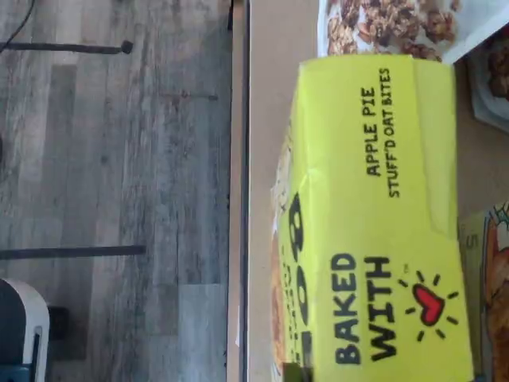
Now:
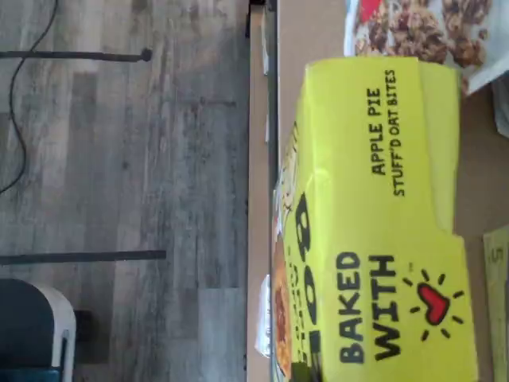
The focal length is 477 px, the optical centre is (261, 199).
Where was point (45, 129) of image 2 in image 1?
[22, 121]
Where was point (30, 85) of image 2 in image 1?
[7, 77]
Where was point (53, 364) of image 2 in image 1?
[24, 361]
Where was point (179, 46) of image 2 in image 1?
[160, 39]
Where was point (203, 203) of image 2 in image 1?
[185, 198]
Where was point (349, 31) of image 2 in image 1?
[322, 11]
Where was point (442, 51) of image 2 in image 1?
[414, 25]
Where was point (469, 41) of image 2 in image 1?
[441, 14]
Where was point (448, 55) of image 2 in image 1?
[421, 30]
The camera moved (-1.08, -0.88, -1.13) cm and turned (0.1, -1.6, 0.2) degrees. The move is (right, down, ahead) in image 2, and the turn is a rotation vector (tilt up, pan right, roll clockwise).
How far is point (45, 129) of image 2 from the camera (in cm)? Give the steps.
Same point in image 1: (22, 121)
Lens distortion: small
Corrected for the turn = (22, 121) rotated by (-0.1, 1.6, -0.2) degrees = (38, 124)
Parallax in x = 38 − 45 = -7 px, too small to triangulate
Depth by eye ≈ 106.4 cm
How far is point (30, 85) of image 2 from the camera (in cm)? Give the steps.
Same point in image 1: (7, 77)
Lens distortion: small
Corrected for the turn = (7, 77) rotated by (-0.1, 1.6, -0.2) degrees = (24, 80)
Parallax in x = 24 − 30 = -6 px, too small to triangulate
Depth by eye ≈ 109.0 cm
